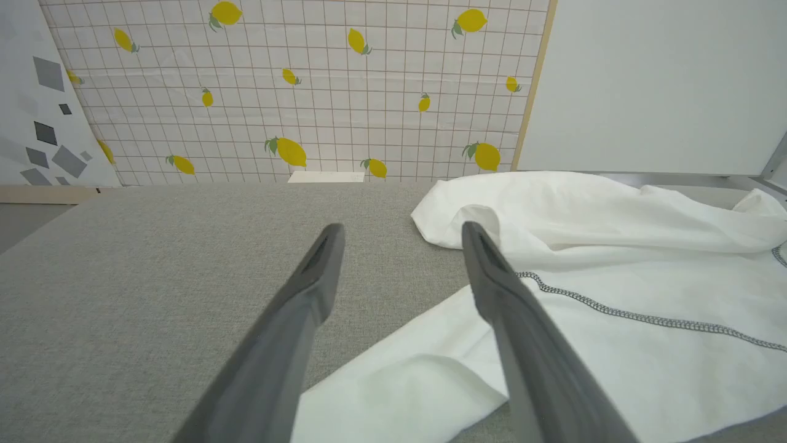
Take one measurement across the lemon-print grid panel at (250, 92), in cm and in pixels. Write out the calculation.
Real size: about 125.7 cm
Edge pixels: (75, 92), (529, 92)
Size in the image = 529 - 75 = 454 px
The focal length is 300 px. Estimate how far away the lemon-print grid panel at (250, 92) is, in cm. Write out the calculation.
Distance = focal length * real size / size in the image = 300 * 125.7 / 454 = 83.1 cm
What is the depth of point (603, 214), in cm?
27.9
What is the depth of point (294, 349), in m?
0.067
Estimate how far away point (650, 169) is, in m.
1.135
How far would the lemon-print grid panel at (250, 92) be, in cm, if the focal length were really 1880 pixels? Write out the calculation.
Distance = focal length * real size / size in the image = 1880 * 125.7 / 454 = 520.5 cm
